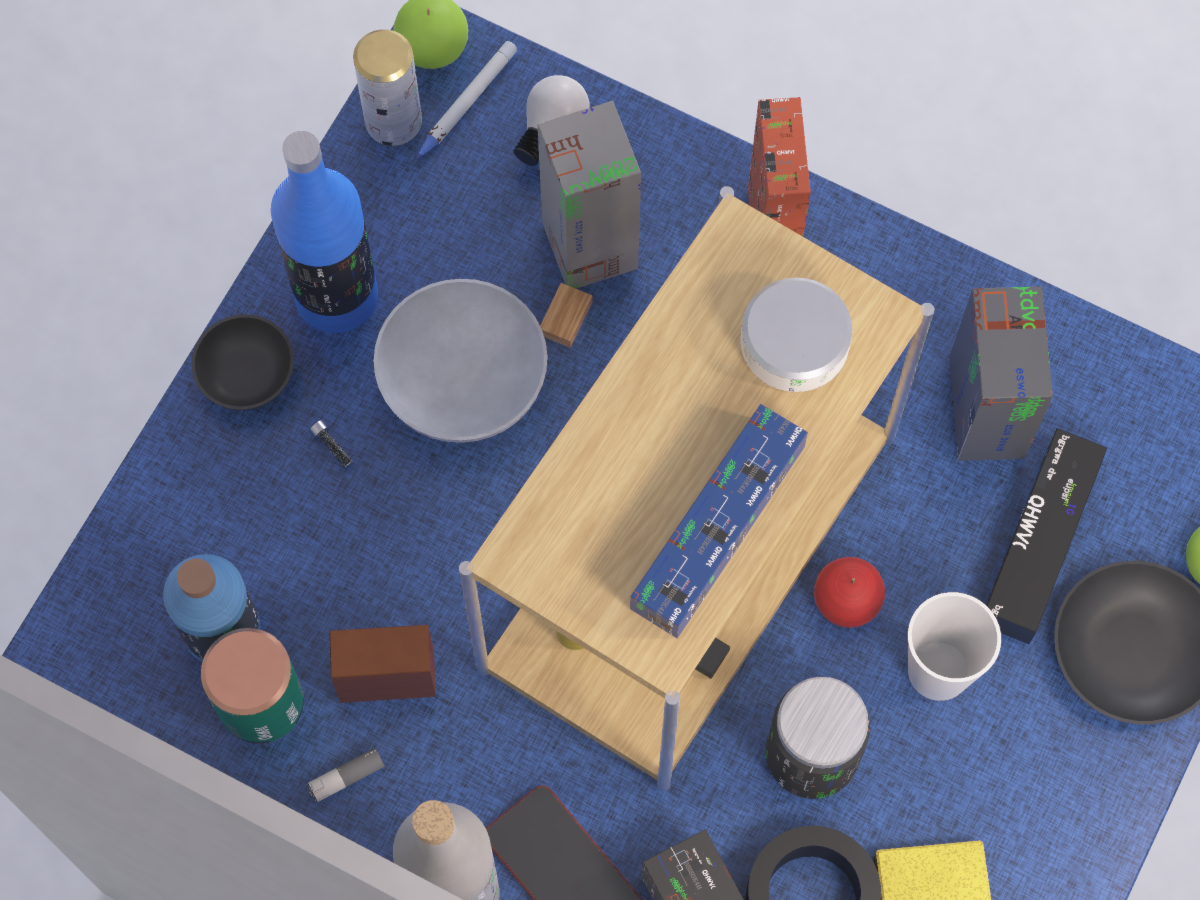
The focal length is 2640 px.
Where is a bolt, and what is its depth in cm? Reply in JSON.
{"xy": [330, 443], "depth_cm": 234.0}
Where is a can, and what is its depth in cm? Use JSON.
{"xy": [252, 685], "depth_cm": 216.5}
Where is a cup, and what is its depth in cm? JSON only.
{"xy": [951, 644], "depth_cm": 228.4}
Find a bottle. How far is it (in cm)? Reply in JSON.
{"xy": [448, 850], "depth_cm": 197.7}
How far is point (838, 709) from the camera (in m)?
2.15
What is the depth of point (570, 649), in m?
2.27
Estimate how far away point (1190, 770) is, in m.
3.05
